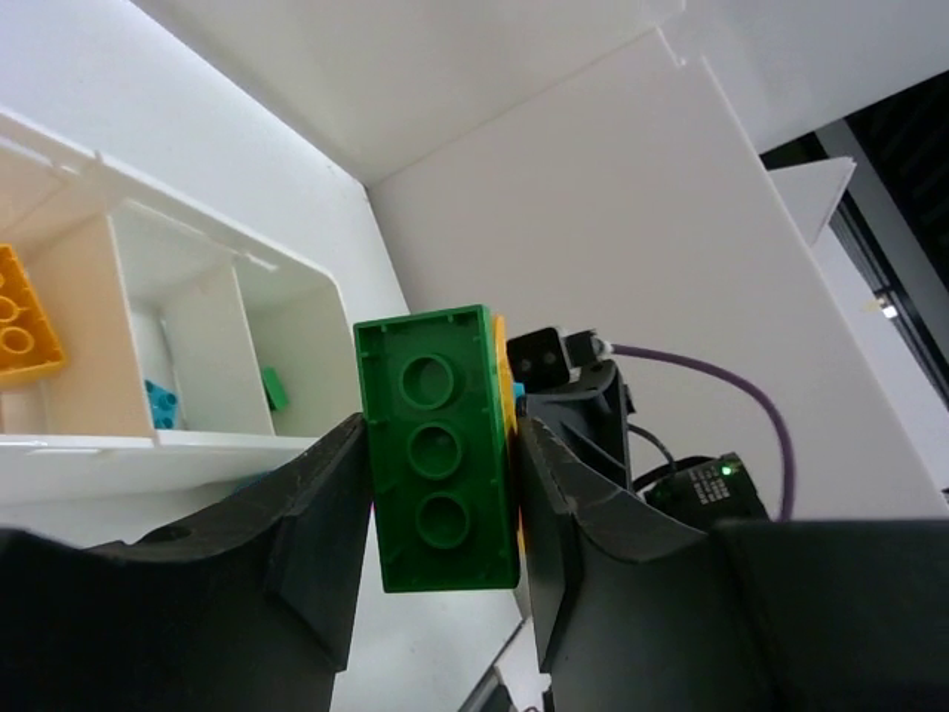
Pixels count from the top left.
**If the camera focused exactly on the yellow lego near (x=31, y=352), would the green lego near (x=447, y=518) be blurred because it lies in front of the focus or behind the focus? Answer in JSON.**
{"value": "in front of the focus"}

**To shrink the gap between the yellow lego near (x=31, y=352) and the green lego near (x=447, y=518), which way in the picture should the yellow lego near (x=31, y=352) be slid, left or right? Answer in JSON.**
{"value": "right"}

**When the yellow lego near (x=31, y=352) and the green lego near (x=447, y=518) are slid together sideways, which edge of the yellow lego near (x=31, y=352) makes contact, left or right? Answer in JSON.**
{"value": "right"}

